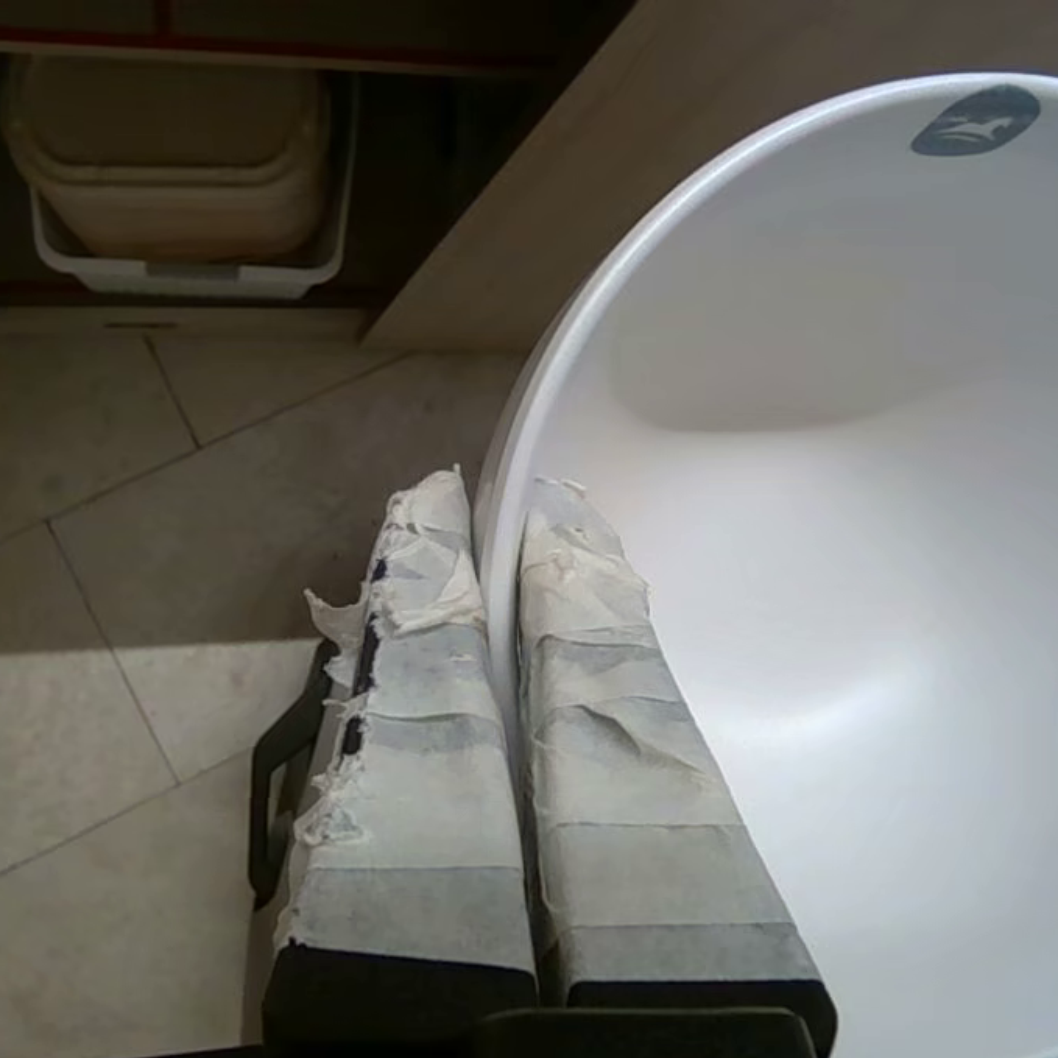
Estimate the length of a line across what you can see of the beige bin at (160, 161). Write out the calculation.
True span: about 22.7 cm
Edges: (12, 153), (326, 170)
Span in pixels = sqrt((326 - 12)^2 + (170 - 153)^2) = 314 px
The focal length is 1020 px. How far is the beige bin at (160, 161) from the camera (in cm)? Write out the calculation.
Depth = focal length * true span / span in pixels = 1020 * 22.7 / 314 = 73.7 cm
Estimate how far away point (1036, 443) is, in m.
0.166
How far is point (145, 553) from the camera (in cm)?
112.0
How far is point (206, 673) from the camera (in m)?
1.139
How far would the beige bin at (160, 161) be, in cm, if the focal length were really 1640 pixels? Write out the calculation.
Depth = focal length * true span / span in pixels = 1640 * 22.7 / 314 = 118.6 cm
